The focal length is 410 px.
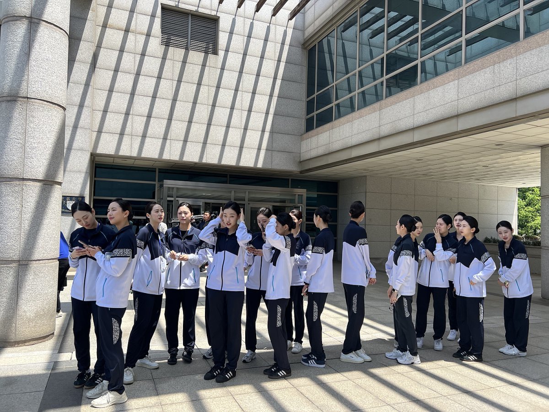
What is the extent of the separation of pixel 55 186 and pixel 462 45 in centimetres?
871

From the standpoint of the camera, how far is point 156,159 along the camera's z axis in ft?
44.9

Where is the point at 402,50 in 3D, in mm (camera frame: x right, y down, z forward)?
(3454, -4208, 11133)

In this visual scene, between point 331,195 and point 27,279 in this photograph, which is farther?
point 331,195

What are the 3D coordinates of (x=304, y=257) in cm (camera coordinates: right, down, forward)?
(38, 65, 514)

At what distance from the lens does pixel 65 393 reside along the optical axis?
158 inches

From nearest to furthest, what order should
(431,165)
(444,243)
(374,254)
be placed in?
(444,243) < (431,165) < (374,254)

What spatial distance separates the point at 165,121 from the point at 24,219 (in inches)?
337

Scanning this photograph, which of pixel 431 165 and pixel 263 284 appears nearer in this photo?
pixel 263 284

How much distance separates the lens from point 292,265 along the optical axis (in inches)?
185

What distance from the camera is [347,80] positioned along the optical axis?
1341 cm

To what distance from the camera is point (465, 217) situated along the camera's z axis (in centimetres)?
548

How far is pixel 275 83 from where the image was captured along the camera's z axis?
15.1m

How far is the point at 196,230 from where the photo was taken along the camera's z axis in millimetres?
5004

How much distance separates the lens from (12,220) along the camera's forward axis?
18.2ft

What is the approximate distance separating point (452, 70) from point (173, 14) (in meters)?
9.44

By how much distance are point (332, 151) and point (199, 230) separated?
30.1ft

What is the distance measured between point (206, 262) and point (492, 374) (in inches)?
142

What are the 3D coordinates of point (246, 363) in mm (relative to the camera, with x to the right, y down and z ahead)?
(-333, 1894, 4953)

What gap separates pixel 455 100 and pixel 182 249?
7.18m

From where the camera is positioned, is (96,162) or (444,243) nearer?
(444,243)

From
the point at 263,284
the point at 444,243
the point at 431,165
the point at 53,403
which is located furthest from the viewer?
the point at 431,165

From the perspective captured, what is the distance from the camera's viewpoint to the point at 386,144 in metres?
11.3
